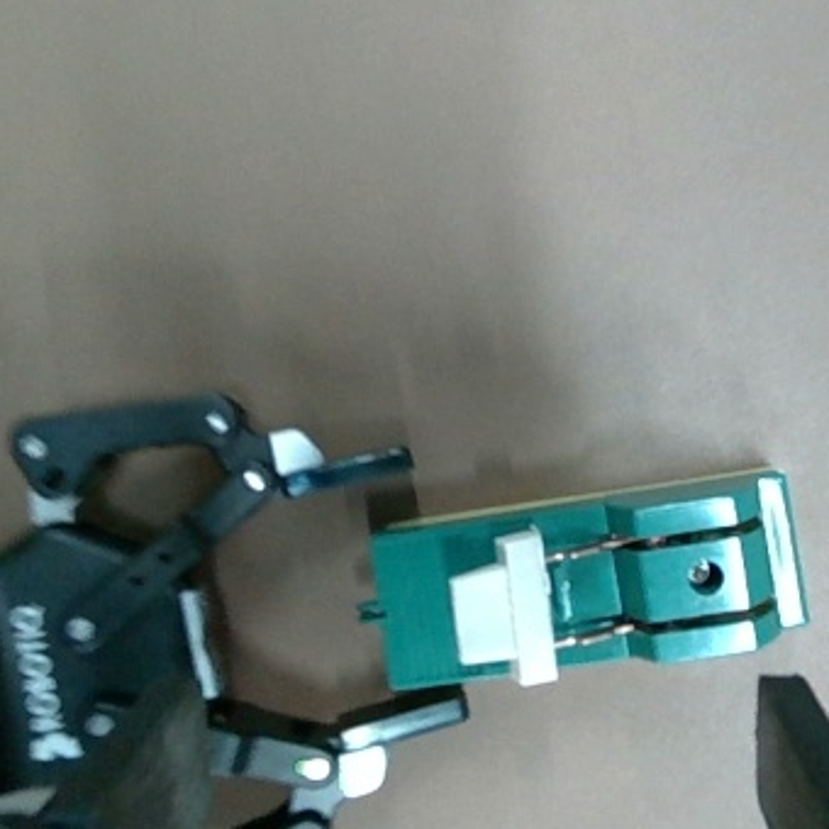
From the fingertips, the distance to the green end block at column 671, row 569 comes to nine centimetres.
